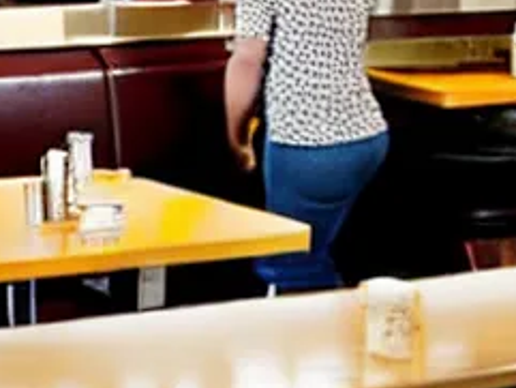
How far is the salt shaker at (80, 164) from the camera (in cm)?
454.3
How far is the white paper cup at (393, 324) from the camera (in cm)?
279.7
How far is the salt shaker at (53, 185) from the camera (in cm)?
427.3
